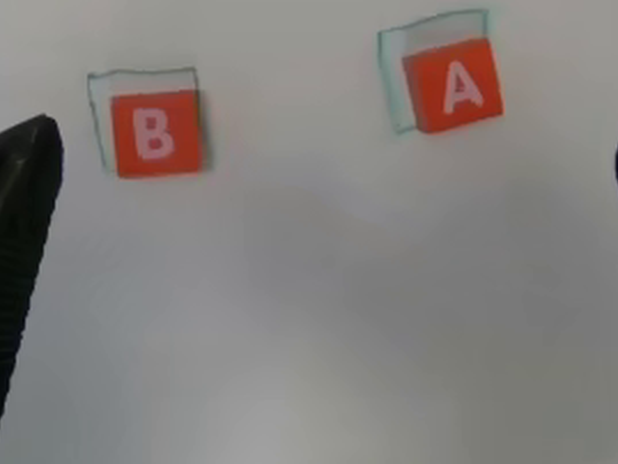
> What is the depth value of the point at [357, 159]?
approx. 11.2 inches
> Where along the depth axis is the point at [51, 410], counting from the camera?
approx. 11.4 inches
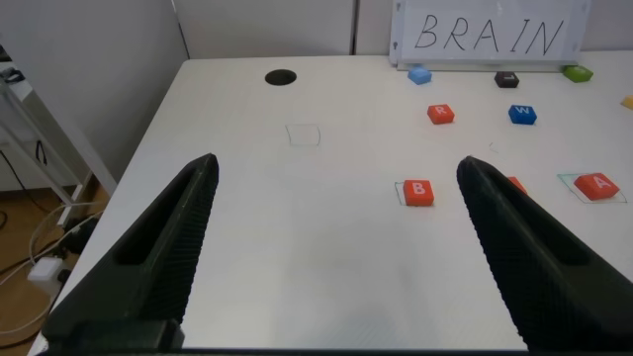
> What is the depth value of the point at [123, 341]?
approx. 2.3 inches
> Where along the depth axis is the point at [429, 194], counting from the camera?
approx. 14.7 inches
